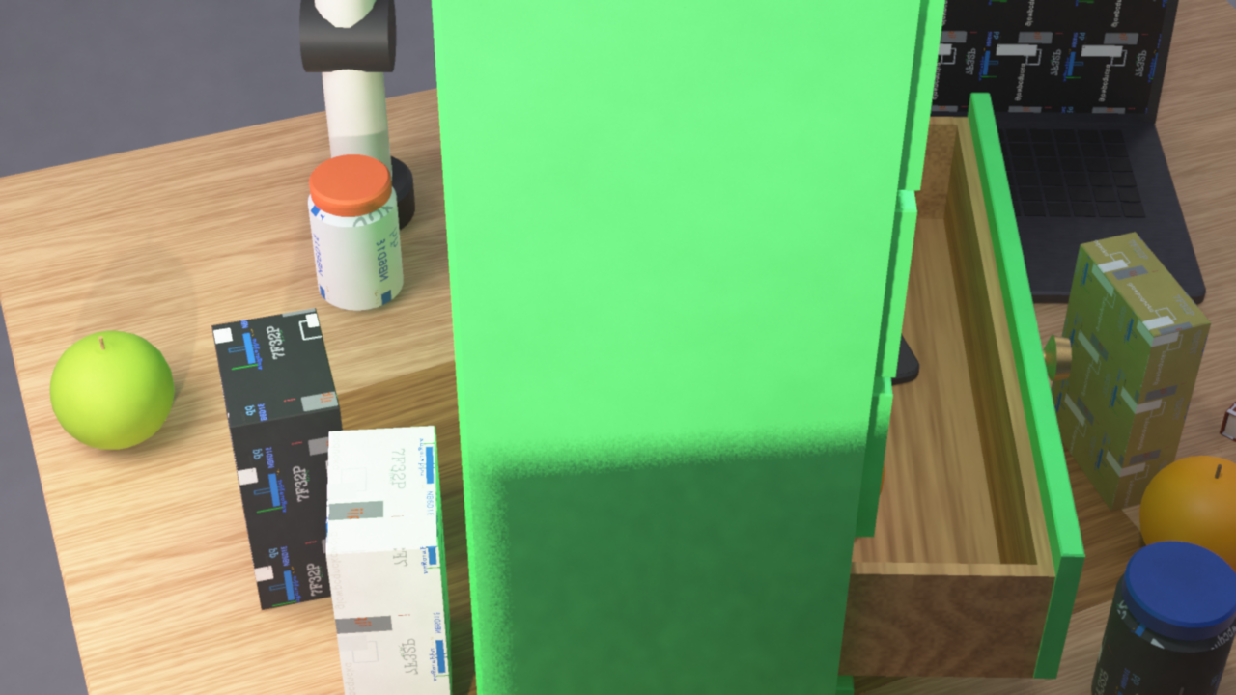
Prompt: depth of the box at (281, 447)
Reply in plain English.
Response: From where the picture was taken, the box at (281, 447) is about 119.3 cm away.

Prompt: How much distance separates the camera from the point at (1170, 594)? Reply in plain English.
Response: The picture puts the point at (1170, 594) at a depth of 115.1 cm.

Prompt: Are the camera and the jar at (1168, 624) more than 230 cm apart? Answer yes or no.
Response: No

Prompt: Between the point at (774, 358) and the point at (853, 634), which is nearer the lens? Reply in plain English.
Response: Between the point at (853, 634) and the point at (774, 358), the one more in the foreground is the point at (774, 358).

Prompt: Where along the depth axis is the point at (526, 123), counting from the camera? Reply in plain English.
Response: The point at (526, 123) has a depth from the camera of 84.0 cm.

